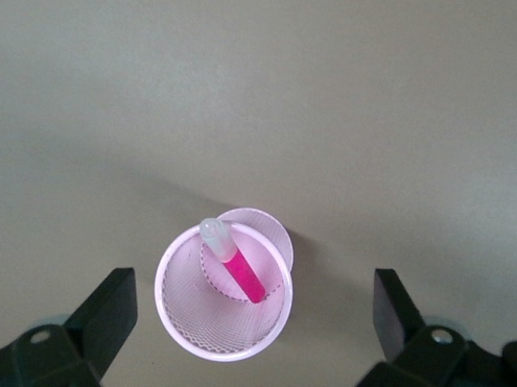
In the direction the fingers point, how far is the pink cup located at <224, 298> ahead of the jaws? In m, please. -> About 0.169m
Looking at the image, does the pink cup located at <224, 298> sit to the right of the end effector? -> No
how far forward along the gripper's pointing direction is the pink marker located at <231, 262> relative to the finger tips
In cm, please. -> About 10.5cm
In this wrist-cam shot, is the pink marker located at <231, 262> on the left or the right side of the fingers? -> Left
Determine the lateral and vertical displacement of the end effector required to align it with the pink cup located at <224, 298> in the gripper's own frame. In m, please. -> Left 0.038m / down 0.086m
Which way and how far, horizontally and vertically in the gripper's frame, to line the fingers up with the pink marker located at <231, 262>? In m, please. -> Left 0.023m / down 0.028m
